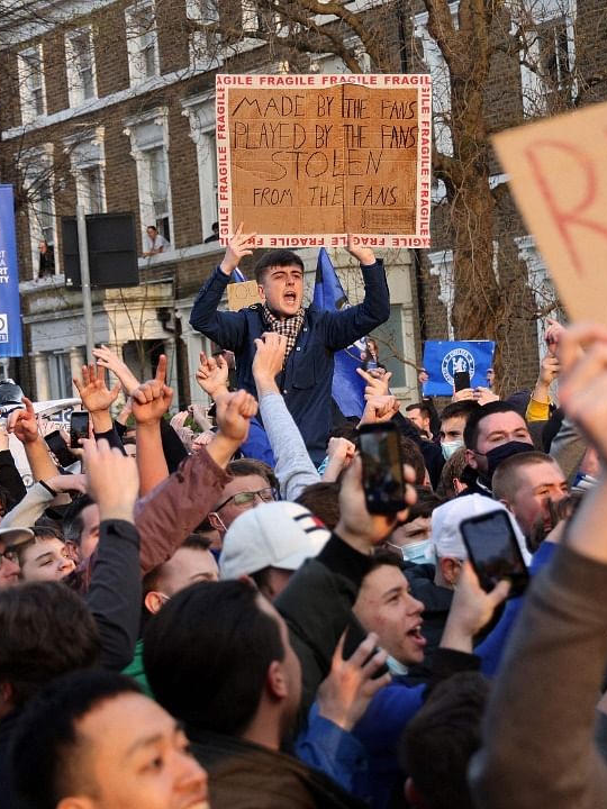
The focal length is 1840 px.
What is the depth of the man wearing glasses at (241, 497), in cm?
629.3
